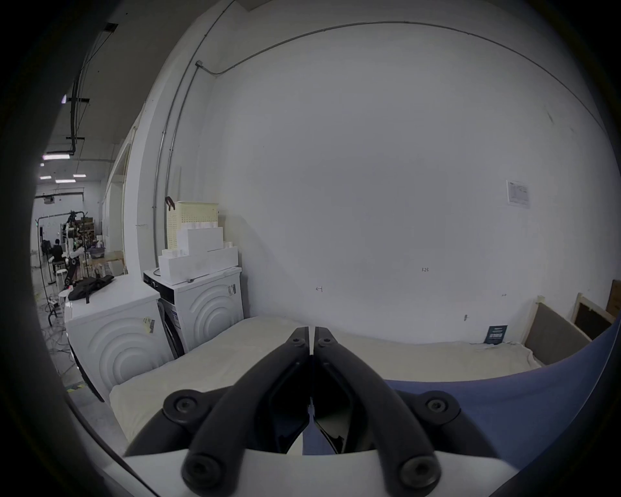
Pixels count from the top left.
[request] Is it more than 70 inches from the camera to the surface at 367,228? Yes or no?
[reply] No.
[request] How far from the surface at 443,334 is the surface at 438,250? Measure in inches. A rough figure will do.
[reply] 21 inches.
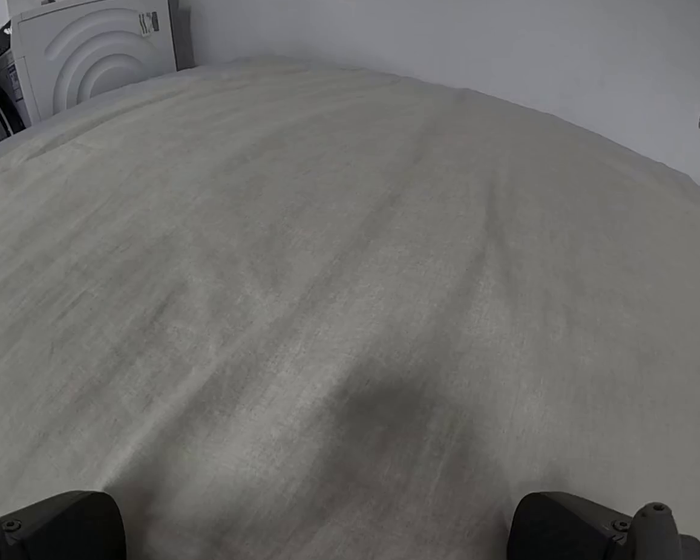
[request] Is it more than 1.7 inches from the camera to the surface at 515,466? Yes or no?
[reply] Yes.
[request] How far from the surface at 129,476 is the surface at 93,520? Measure in inches. A rough figure will do.
[reply] 1 inch.
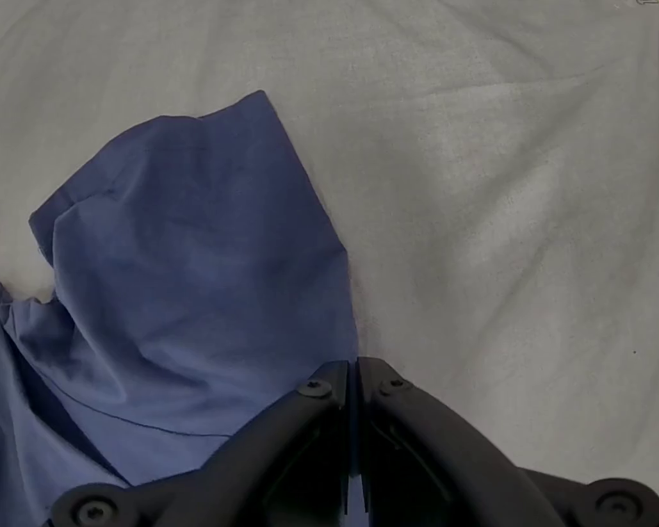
[request] Is it more than 5 inches from the camera to the surface at 465,281? Yes or no?
[reply] Yes.
[request] How far from the surface at 567,224 is the surface at 617,343? Measure in inches. A rough figure will do.
[reply] 3 inches.
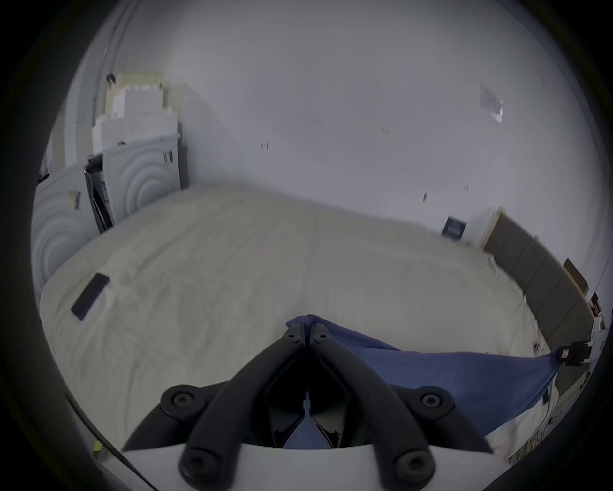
[request] Is it more than 7 inches from the camera to the surface at 259,278? Yes or no?
[reply] Yes.
[request] How far from the surface at 287,185 is the surface at 450,321? Measure in inches. A rough figure will do.
[reply] 40 inches.
